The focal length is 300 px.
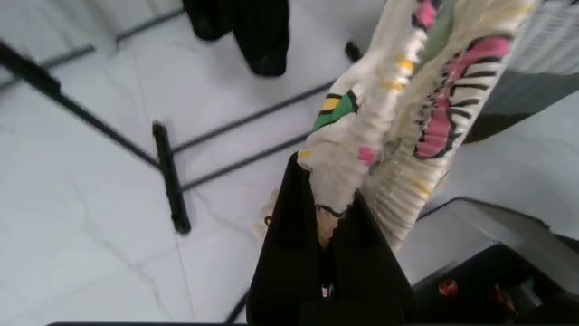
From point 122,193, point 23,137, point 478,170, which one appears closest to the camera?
point 478,170

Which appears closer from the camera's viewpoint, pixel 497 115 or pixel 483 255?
pixel 483 255

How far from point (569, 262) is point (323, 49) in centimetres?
87.7

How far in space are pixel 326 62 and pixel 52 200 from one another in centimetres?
103.4

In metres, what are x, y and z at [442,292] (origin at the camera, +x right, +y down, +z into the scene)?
(0.266, 0.218, 0.499)

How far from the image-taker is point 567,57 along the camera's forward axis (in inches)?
20.16

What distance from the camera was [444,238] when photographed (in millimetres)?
534

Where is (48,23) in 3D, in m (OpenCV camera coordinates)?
(-0.877, -0.520, 1.072)

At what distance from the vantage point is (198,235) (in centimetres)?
86.0

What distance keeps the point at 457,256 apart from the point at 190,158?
0.783m

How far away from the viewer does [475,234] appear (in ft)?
1.740

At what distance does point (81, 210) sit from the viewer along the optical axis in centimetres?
94.2

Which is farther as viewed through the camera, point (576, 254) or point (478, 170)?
point (478, 170)

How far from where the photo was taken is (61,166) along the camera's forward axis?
1.018m

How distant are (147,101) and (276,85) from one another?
1.563 feet

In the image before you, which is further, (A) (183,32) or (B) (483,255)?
(A) (183,32)

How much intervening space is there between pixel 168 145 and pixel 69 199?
14.64 inches

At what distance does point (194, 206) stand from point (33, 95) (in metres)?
0.872

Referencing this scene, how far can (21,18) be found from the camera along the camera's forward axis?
3.385 ft

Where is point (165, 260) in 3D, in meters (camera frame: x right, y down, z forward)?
(-0.352, 0.277, 0.847)

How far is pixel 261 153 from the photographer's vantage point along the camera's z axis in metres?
0.930

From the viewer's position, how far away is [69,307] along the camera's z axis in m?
0.832

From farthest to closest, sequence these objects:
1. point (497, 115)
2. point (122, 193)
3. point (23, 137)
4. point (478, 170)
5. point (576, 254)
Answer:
point (23, 137)
point (122, 193)
point (478, 170)
point (497, 115)
point (576, 254)
